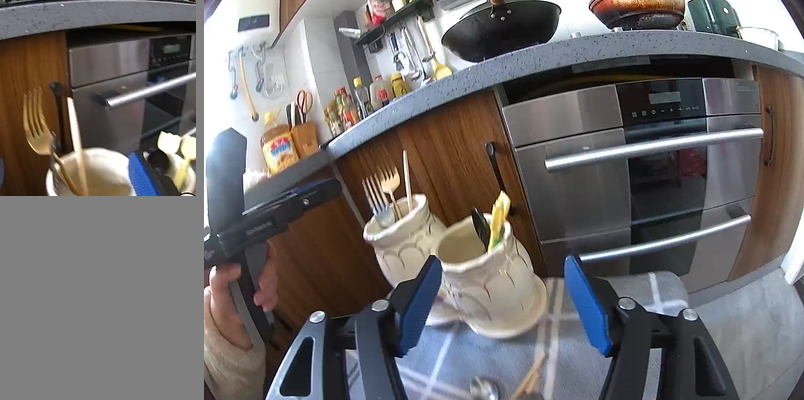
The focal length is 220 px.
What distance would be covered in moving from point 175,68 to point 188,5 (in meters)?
0.18

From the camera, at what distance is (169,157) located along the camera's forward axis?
10.03 inches

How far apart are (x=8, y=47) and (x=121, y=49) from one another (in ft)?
0.74

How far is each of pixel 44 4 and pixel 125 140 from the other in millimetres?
388

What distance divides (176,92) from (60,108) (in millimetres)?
384

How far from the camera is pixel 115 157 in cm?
21.0

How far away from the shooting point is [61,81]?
0.39 metres

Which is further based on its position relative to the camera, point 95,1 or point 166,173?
point 95,1

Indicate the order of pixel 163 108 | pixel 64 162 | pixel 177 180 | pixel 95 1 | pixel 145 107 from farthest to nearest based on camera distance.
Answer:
1. pixel 163 108
2. pixel 145 107
3. pixel 95 1
4. pixel 177 180
5. pixel 64 162

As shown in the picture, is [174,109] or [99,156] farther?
[174,109]

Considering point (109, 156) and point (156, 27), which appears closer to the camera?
point (109, 156)

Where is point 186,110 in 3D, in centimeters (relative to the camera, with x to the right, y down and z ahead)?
(29.7, 4.0, 69.8)

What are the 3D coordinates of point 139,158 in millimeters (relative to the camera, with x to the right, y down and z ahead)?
(22, 31, 110)

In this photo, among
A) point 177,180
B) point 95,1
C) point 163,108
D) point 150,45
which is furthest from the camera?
point 163,108

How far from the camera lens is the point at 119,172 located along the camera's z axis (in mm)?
207

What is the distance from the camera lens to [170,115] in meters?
0.65

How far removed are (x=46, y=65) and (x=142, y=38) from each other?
230 mm

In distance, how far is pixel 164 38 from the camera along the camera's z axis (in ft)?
1.68

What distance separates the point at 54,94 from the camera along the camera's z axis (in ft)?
1.22

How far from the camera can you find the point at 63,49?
37.0cm

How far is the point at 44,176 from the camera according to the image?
44.9cm

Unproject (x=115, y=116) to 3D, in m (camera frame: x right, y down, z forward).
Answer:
(0.041, 0.042, 0.504)

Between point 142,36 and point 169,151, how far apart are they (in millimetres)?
303
